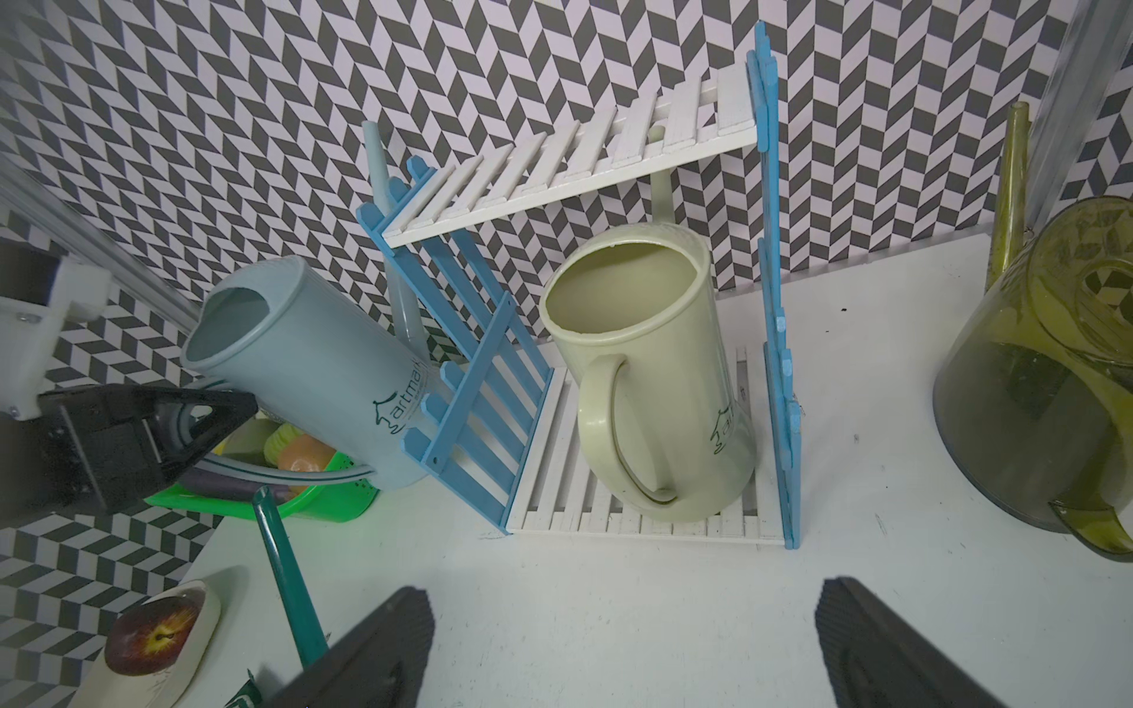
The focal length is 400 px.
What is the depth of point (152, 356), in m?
0.621
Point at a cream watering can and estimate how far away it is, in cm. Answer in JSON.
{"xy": [651, 379], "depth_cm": 23.6}
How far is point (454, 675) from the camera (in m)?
0.348
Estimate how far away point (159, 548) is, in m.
0.600
